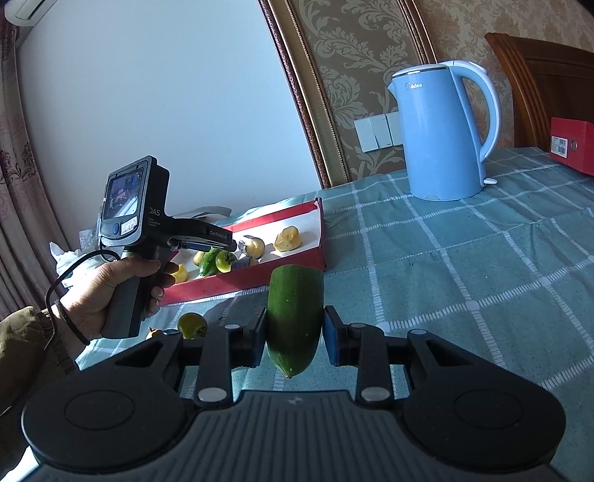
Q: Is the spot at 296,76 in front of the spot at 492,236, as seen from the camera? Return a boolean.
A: false
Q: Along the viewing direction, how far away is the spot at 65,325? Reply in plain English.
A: It's 8 inches away.
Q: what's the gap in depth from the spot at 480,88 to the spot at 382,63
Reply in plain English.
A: Just about 11 inches.
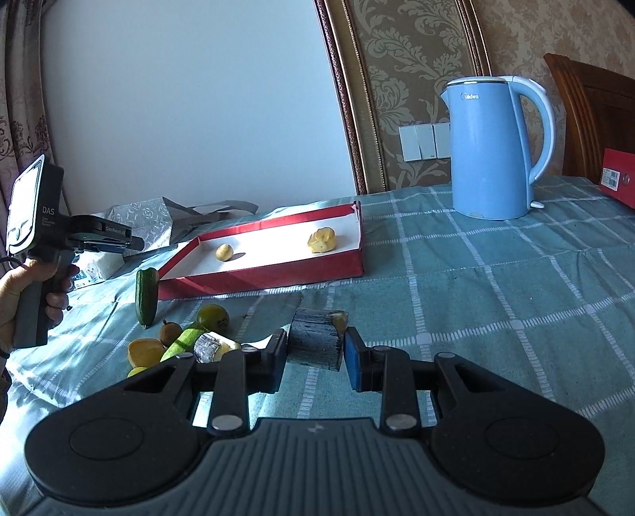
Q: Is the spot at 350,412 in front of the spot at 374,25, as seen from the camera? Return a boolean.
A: true
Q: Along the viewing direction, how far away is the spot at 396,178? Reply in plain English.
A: It's 28 inches away.
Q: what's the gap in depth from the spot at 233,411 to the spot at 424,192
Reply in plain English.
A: Just about 20 inches.
